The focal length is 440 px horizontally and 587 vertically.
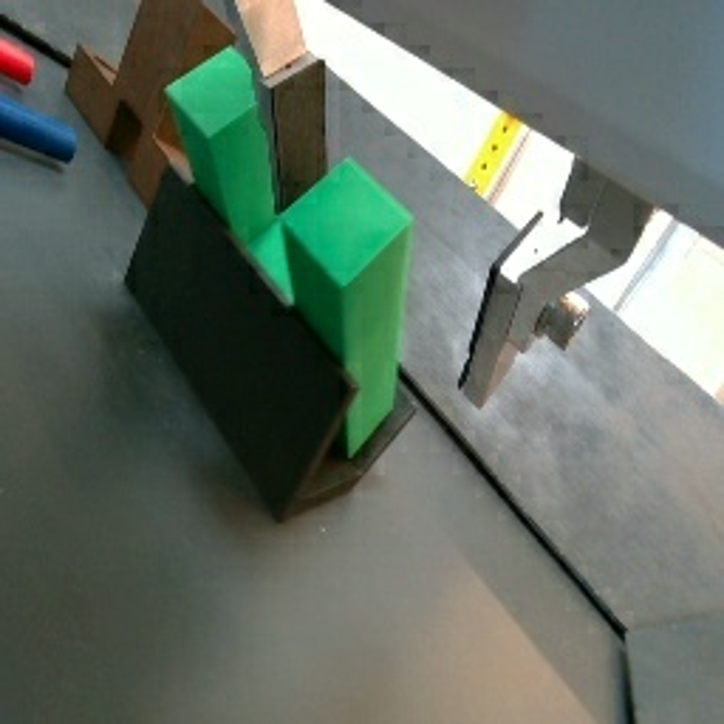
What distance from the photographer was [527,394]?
382 mm

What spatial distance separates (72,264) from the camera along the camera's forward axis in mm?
190

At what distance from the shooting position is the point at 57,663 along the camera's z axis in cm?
9.0

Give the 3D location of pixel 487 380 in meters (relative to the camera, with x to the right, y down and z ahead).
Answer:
(0.036, 0.003, 0.117)

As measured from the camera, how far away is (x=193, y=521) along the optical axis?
0.137m

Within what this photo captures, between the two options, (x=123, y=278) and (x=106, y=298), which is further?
(x=123, y=278)

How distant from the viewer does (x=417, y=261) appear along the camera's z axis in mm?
443

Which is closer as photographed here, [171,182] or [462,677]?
[462,677]

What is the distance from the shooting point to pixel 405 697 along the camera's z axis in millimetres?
143

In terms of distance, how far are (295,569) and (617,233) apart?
0.397 ft

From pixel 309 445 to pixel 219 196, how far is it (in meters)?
0.083

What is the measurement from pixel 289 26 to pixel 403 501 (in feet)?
0.569

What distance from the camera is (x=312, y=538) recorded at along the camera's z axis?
0.169 metres

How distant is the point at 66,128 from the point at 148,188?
0.053 meters

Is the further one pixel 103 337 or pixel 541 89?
pixel 103 337

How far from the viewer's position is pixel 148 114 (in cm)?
28.9

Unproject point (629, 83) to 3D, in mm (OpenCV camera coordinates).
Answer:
(37, -28, 59)

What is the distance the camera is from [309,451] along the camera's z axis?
15.7 cm

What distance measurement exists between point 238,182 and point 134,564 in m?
0.112

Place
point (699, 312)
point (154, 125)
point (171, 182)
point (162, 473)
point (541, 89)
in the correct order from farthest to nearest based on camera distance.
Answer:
1. point (699, 312)
2. point (154, 125)
3. point (171, 182)
4. point (162, 473)
5. point (541, 89)

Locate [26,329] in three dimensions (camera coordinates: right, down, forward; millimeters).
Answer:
(-110, -9, 147)

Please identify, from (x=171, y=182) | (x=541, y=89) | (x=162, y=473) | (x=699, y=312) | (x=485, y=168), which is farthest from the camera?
(x=699, y=312)

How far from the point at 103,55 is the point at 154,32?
17.2cm
